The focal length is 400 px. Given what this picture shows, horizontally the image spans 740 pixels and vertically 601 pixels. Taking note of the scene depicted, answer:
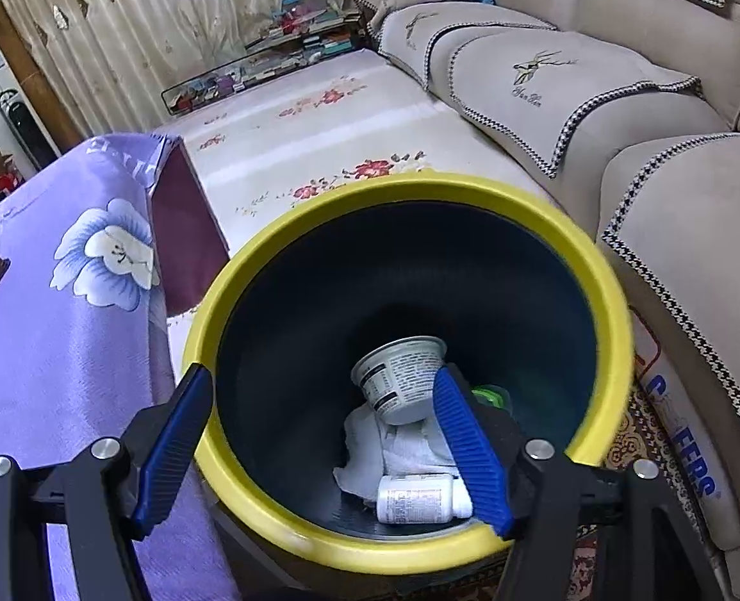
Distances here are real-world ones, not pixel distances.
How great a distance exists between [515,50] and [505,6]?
842mm

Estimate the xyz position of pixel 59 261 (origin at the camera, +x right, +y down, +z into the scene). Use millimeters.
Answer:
(-218, -24, 214)

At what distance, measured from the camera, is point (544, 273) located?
22.1 centimetres

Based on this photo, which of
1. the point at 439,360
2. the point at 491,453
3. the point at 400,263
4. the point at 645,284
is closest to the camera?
the point at 491,453

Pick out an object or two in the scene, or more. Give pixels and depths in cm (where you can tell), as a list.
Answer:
- yogurt cup (402,378): 32.9 cm
- small bottle (421,501): 30.5 cm
- beige sofa (647,120)
- yellow-rimmed bin (607,312): 16.4 cm

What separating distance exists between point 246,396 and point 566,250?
20.9 centimetres

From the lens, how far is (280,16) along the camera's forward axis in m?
2.041

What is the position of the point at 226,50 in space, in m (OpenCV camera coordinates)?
(-0.929, -1.687, 2.136)

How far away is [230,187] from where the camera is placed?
1242mm

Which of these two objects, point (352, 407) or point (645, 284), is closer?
point (352, 407)

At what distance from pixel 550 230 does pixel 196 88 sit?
2.436 metres

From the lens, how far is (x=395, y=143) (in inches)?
47.09

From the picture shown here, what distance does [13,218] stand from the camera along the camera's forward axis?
28.0 cm

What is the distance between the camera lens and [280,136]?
55.80 inches

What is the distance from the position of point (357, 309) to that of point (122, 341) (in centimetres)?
17.7

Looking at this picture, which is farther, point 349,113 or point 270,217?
point 349,113

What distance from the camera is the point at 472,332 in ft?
1.016

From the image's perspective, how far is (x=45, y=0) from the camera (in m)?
1.297
